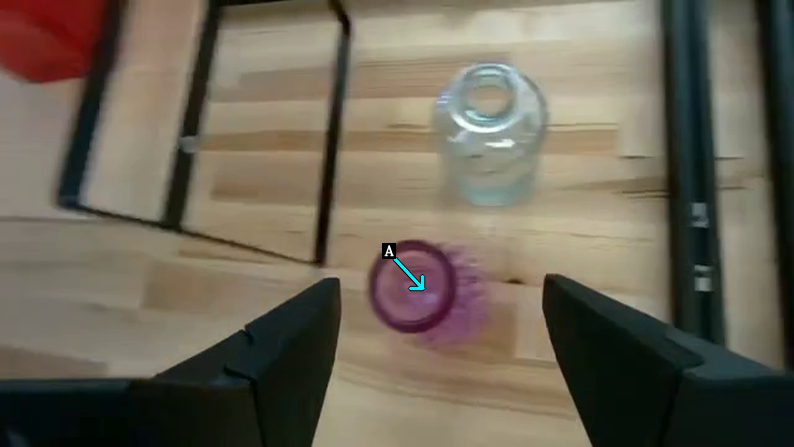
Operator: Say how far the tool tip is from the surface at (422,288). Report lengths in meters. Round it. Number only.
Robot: 0.06
